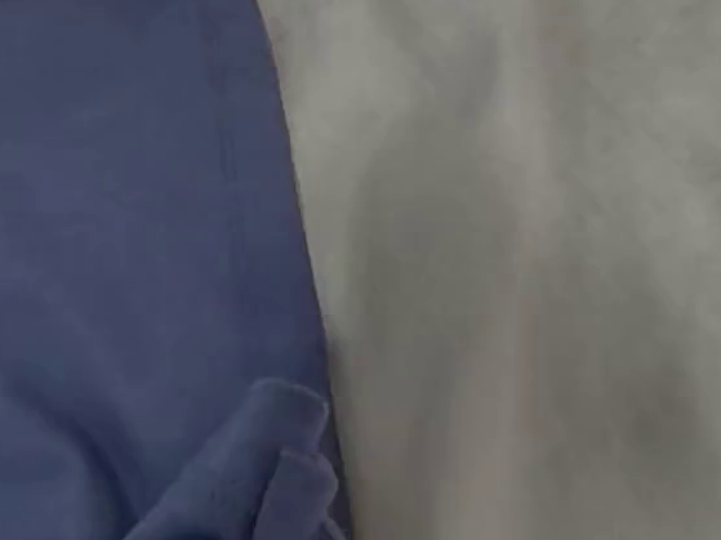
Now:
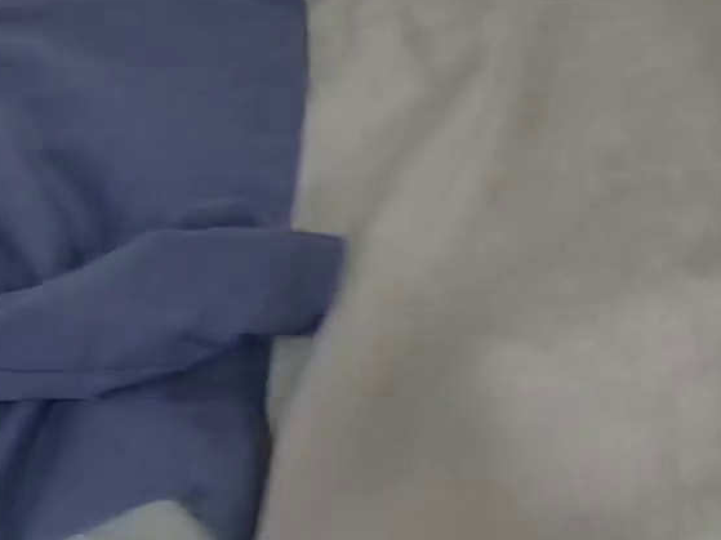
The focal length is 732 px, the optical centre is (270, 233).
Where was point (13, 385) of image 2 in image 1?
out of view
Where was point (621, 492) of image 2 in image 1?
out of view
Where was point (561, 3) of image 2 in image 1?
out of view
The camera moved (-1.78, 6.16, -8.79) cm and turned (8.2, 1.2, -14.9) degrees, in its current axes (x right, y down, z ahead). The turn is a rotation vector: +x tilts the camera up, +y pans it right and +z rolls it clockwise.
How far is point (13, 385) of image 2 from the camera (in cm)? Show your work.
Match in image 1: out of view, so can't triangulate
Depth ≈ 19.6 cm
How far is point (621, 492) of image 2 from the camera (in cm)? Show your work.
Match in image 1: out of view, so can't triangulate
Depth ≈ 18.4 cm
